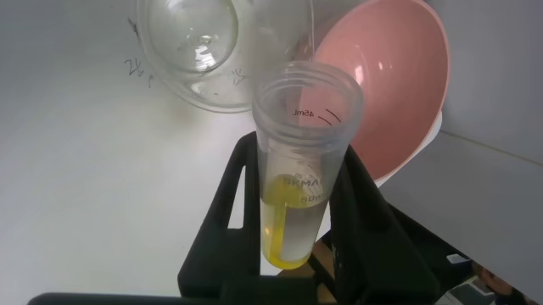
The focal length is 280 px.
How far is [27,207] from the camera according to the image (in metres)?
0.214

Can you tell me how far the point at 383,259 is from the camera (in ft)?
0.229

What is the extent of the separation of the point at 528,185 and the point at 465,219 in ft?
0.548

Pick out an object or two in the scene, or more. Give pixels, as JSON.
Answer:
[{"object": "clear tube", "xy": [292, 203]}]

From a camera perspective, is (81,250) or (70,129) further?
(81,250)

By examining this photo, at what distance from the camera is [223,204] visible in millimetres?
87

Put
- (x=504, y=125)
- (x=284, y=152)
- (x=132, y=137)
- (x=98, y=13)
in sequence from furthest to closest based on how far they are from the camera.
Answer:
(x=504, y=125) > (x=132, y=137) > (x=98, y=13) > (x=284, y=152)

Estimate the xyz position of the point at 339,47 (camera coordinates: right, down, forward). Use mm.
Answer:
(64, -100, 252)

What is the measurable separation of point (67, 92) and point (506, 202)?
0.519 meters

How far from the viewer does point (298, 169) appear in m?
0.097

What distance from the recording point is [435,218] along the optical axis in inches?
22.02

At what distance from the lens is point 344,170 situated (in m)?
0.101

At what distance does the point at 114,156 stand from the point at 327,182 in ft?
0.635

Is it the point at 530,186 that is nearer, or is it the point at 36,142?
the point at 36,142

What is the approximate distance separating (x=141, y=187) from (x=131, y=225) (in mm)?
41

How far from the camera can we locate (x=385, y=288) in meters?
0.063

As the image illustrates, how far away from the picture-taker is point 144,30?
20.0 centimetres

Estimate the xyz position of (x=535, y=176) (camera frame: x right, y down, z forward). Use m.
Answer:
(0.308, 0.024, 0.316)
